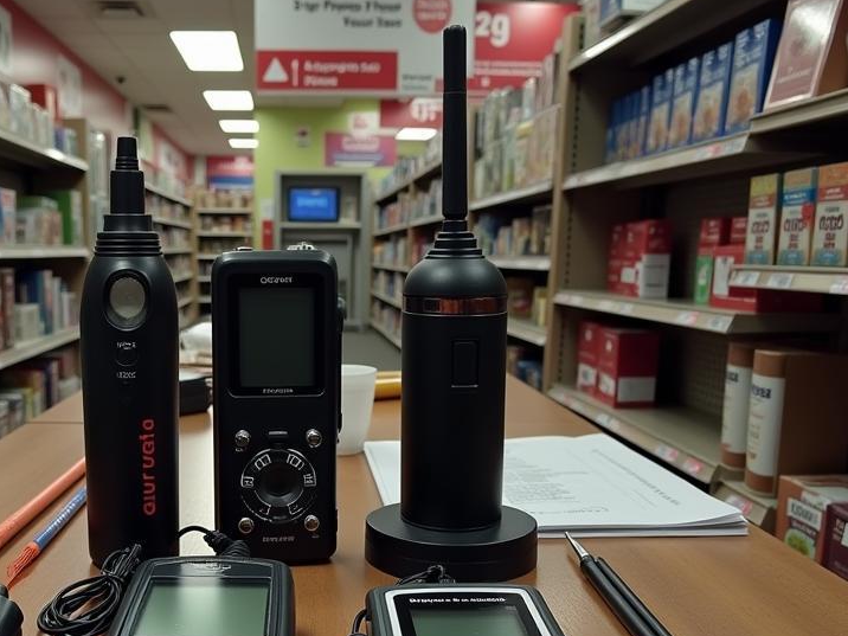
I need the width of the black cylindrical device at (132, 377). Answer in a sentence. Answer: Measured across, the black cylindrical device at (132, 377) comes to 0.047 meters.
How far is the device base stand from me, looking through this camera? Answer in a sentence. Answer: The z-distance from the camera to the device base stand is 0.607 meters.
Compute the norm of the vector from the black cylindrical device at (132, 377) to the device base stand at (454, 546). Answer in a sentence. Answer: A straight line from the black cylindrical device at (132, 377) to the device base stand at (454, 546) would be 0.185 meters long.
